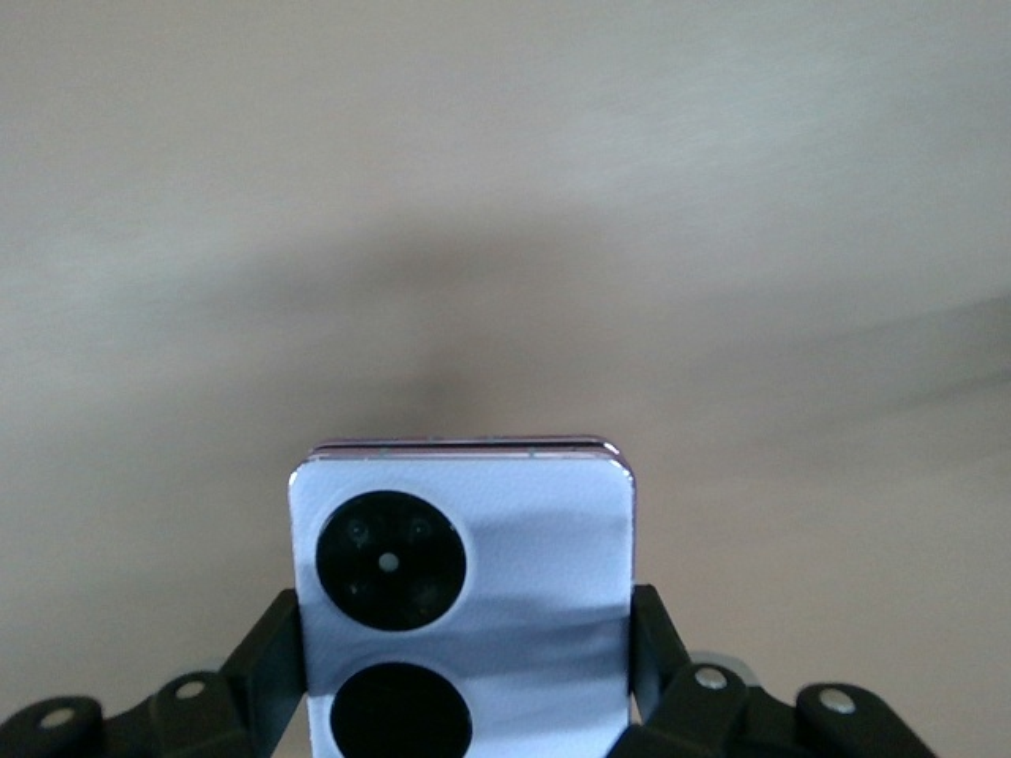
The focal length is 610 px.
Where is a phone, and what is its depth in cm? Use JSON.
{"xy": [465, 564], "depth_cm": 12.8}
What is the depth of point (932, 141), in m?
0.246
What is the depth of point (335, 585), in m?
0.130
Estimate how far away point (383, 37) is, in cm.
25.2
